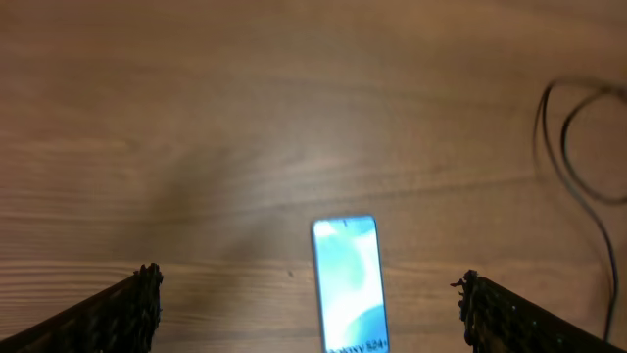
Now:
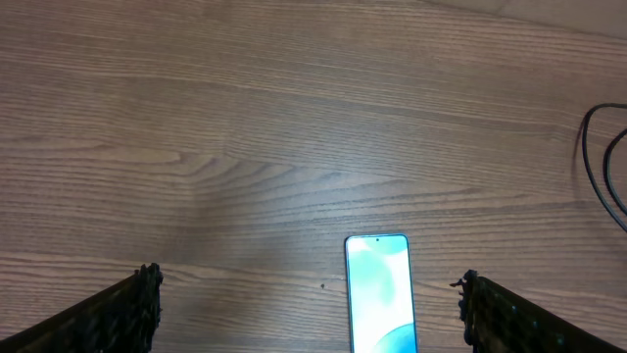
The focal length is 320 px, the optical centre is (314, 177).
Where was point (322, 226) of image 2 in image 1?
[287, 212]
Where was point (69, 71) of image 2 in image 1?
out of view
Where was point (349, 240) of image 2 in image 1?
[315, 225]
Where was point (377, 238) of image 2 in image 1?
[344, 221]
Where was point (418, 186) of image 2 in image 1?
[385, 167]
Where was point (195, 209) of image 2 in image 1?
[148, 201]
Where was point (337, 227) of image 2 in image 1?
[303, 213]
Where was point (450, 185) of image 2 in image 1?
[416, 165]
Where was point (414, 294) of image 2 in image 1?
[384, 276]
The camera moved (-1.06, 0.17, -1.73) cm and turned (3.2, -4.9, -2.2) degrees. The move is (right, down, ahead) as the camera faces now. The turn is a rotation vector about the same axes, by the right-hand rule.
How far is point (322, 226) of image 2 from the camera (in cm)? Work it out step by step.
In image 1: (287, 212)
Lens distortion: small
With the camera's turn undone = (287, 212) rotated by (-3.2, 4.9, 2.2) degrees = (313, 230)
Shift in x = 313 - 322 = -9 px, too small to triangulate
Depth: about 37.3 cm
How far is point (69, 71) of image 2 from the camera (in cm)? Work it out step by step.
In image 1: out of view, so can't triangulate
Depth: about 35.9 cm
